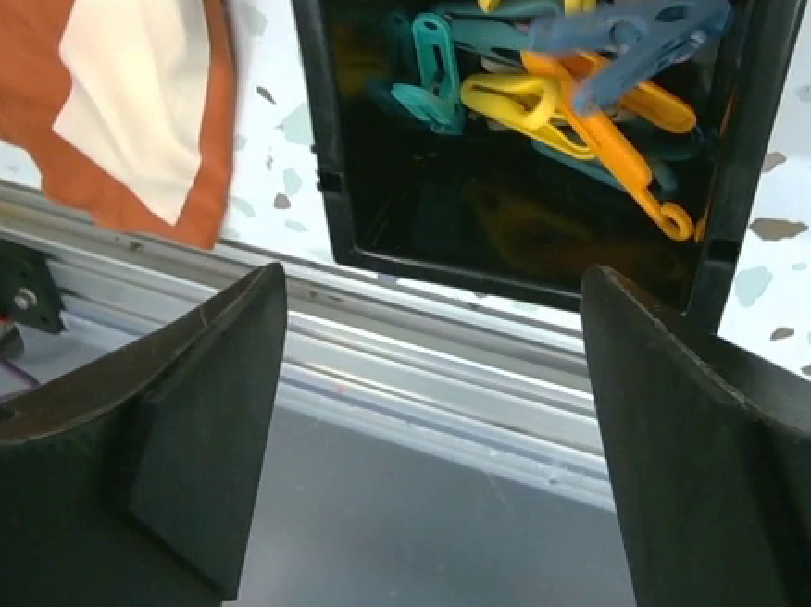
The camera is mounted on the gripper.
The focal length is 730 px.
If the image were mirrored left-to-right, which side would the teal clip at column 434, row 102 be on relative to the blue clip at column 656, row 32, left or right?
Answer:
right
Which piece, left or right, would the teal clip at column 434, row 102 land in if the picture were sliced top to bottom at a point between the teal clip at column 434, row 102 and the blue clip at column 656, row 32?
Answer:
left
